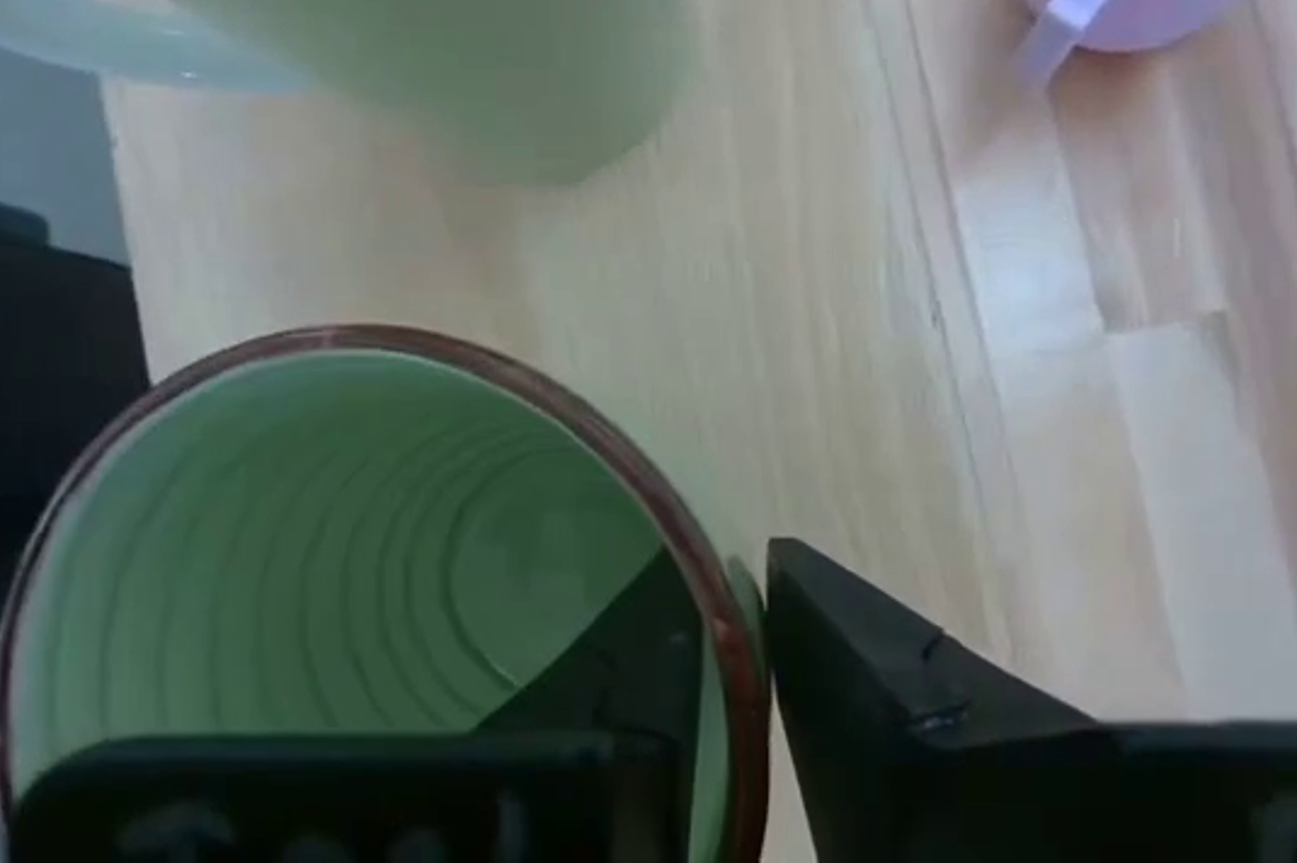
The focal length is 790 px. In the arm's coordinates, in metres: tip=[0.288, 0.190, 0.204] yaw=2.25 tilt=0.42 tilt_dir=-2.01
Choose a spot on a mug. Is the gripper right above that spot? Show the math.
Mug: at (1140, 27)
Going straight down, the gripper lands at: (759, 516)
Offset right in the picture ~ 0.132 m
Offset up in the picture ~ 0.168 m
Picture right, in the arm's axes = (cos(yaw), sin(yaw)) = (cos(2.25), sin(2.25)) = (-0.628, 0.778)
Picture up, in the arm's axes = (-sin(yaw), cos(yaw)) = (-0.778, -0.628)
Move = offset right * picture right + offset up * picture up = 0.132 * (-0.628, 0.778) + 0.168 * (-0.778, -0.628) = (-0.214, -0.003) m
New position = tip + move = (0.288, 0.190) + (-0.214, -0.003) = (0.074, 0.187) m
Length of the move = sqrt((-0.214)**2 + (-0.003)**2) = 0.214 m
Lined up (within 0.02 m)? 0.214 >= 0.02, so no
